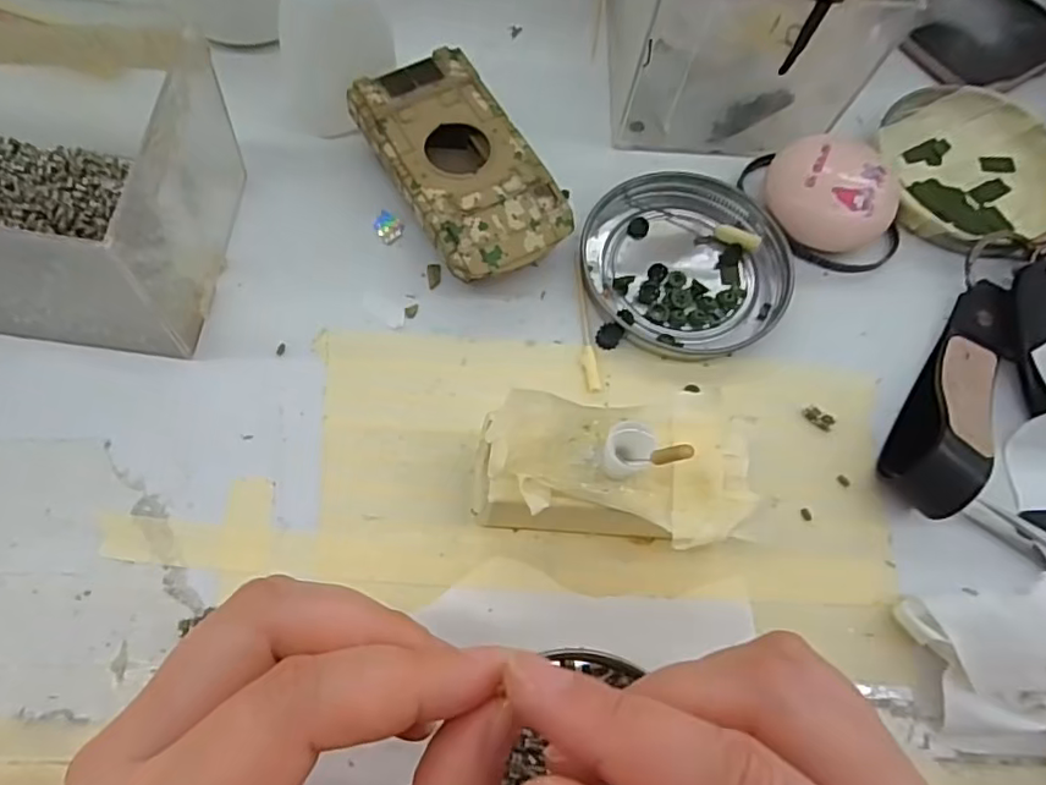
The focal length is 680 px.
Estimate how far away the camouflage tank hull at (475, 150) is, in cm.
26.5
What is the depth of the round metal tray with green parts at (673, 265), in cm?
26.5
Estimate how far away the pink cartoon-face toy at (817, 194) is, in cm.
26.6
